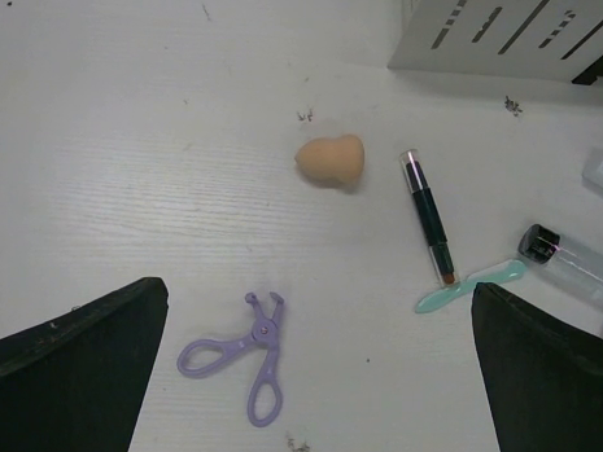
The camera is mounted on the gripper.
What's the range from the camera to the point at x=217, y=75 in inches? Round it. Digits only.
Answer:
18
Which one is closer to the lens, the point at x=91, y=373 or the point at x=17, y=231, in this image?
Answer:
point at x=91, y=373
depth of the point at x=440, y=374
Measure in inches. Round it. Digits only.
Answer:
16
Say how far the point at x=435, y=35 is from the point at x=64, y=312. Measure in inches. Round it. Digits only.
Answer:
14
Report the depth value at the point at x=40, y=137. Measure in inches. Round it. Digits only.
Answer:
17
